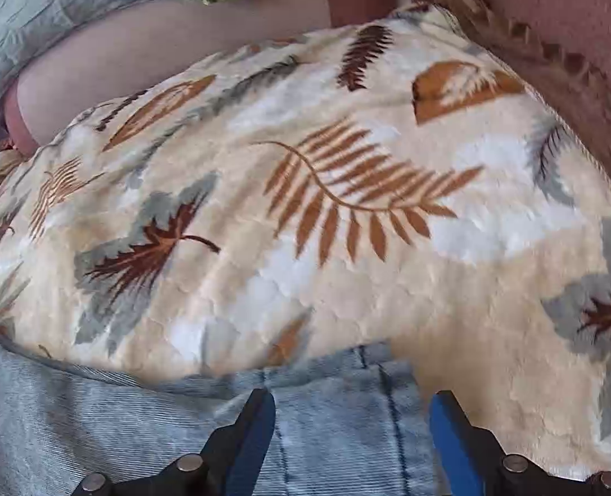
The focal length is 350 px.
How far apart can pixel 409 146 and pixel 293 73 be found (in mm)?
191

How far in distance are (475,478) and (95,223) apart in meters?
0.339

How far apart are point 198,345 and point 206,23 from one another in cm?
51.4

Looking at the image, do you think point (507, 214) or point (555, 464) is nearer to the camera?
point (555, 464)

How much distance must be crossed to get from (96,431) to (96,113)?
20.90 inches

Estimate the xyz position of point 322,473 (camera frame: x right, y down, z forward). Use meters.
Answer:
(0.005, 0.093, 0.122)

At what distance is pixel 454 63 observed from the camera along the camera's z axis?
0.332m

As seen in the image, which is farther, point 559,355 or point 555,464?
point 559,355

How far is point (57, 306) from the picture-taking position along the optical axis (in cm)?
24.4

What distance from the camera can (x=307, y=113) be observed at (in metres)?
0.306

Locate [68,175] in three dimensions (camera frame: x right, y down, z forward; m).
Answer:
(-0.307, -0.106, 0.365)

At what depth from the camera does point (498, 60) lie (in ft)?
1.131

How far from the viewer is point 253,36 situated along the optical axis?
48.8 centimetres

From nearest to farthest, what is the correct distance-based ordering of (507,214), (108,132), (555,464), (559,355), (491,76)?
(555,464) → (559,355) → (507,214) → (491,76) → (108,132)

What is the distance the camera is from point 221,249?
9.12 inches

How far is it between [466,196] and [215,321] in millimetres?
182

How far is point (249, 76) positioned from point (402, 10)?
11.11 inches

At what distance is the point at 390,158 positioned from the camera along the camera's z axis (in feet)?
0.826

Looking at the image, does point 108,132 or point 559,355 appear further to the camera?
point 108,132

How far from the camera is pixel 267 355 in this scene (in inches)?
7.04

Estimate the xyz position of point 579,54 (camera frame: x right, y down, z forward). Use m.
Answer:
(0.290, -0.241, 0.252)

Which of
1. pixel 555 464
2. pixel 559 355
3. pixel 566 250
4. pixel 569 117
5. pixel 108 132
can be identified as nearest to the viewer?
pixel 555 464

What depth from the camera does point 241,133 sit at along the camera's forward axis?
30.7cm
